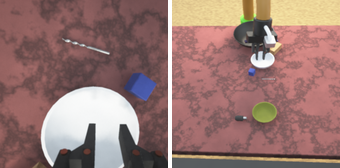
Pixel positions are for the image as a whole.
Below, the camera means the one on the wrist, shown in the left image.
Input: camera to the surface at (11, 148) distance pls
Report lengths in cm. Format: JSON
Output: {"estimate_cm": 15.5}
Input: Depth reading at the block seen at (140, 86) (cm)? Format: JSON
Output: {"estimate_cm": 13.4}
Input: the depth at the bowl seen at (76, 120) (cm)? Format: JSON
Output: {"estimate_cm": 15.2}
